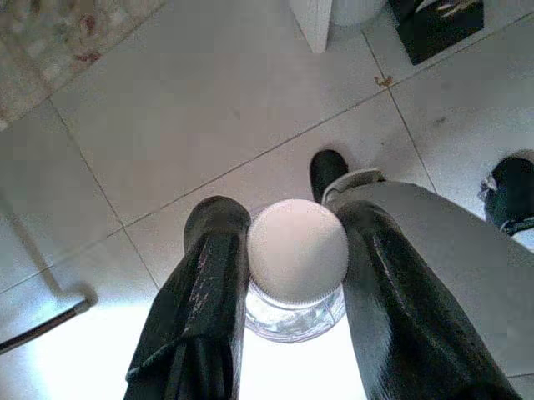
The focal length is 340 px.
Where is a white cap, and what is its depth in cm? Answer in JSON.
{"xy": [297, 246], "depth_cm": 8.6}
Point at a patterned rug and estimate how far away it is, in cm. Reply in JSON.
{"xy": [52, 39], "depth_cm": 68.3}
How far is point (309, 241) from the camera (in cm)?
8.6
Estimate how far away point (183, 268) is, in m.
0.067
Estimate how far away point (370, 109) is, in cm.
59.2
